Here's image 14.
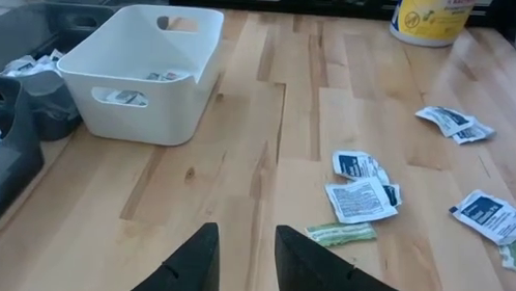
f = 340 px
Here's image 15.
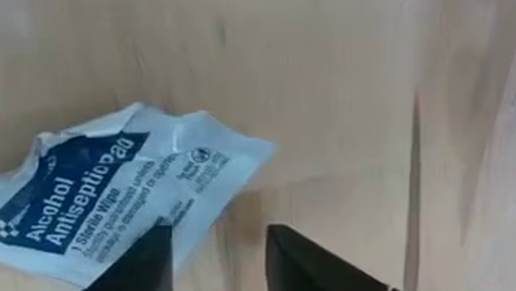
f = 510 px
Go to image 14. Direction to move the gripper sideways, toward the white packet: right.
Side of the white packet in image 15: left.
